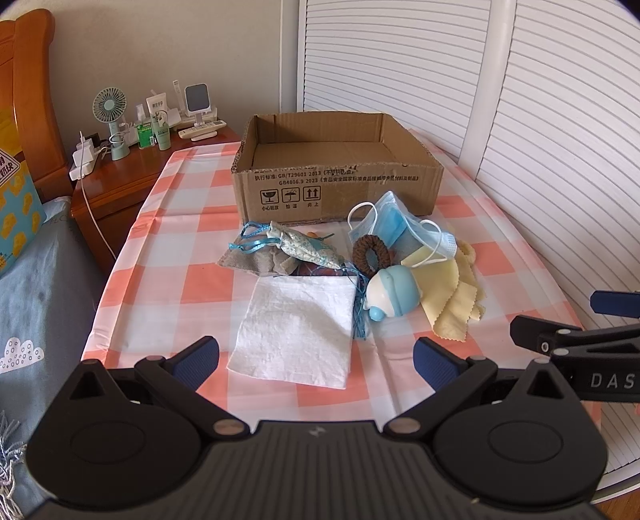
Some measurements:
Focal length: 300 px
From the look of it, the wooden nightstand near <119, 176> is 0.587 metres from the camera.
The open cardboard box near <338, 192> appears at a camera distance of 0.338 metres.
In camera coordinates, the white cloth near <298, 329> has a depth of 0.247 metres.
The spot at <306, 309> is at a depth of 0.269 metres.
Looking at the spot at <469, 340> and the small fan near <112, 119>, what sits nearer the lens is the spot at <469, 340>.
Between the round blue-and-white toy near <392, 294> and the wooden nightstand near <119, 176>, the distance is 0.688 metres.
The estimated depth of the yellow cloth near <447, 296> from the camera is 0.268 metres.
The distance separating the small fan near <112, 119> and the yellow cloth near <447, 296> is roughly 0.872 metres.
